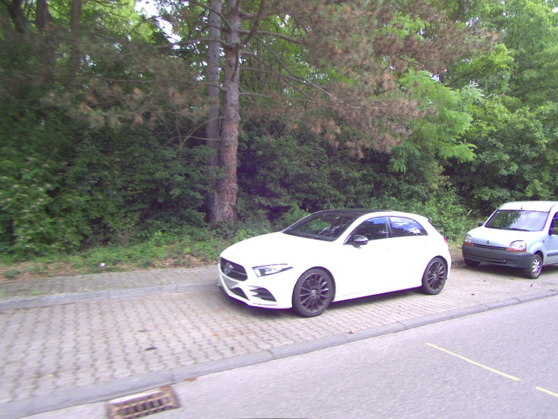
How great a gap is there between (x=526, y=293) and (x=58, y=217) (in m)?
9.01

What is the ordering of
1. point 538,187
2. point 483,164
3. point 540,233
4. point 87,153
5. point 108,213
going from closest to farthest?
point 87,153
point 108,213
point 540,233
point 538,187
point 483,164

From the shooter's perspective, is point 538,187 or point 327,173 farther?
point 538,187

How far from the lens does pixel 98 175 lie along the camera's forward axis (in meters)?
7.35

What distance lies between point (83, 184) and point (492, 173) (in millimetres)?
13929

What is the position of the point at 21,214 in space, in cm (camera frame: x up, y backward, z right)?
(-8, -601, -454)

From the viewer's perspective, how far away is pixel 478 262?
377 inches

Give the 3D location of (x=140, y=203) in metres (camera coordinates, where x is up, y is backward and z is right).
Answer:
(0.15, -8.13, -3.29)

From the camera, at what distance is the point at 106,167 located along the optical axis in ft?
24.5

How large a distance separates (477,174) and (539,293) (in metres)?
9.62

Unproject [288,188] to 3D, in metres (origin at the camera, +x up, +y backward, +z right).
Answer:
(0.60, -10.38, 0.30)

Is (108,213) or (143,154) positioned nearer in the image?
(108,213)

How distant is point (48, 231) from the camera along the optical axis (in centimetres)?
659

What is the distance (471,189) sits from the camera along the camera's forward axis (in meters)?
14.5

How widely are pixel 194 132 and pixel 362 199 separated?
243 inches

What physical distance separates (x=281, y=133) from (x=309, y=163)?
1518 millimetres

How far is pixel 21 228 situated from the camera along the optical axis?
621 centimetres

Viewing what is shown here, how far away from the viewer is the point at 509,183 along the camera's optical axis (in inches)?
584

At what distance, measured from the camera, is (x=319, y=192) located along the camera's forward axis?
10612 millimetres

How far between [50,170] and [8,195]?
99 cm

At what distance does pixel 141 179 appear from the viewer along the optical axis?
7.86m

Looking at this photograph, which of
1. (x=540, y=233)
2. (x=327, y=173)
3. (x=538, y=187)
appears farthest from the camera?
(x=538, y=187)

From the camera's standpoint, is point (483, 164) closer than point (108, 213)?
No
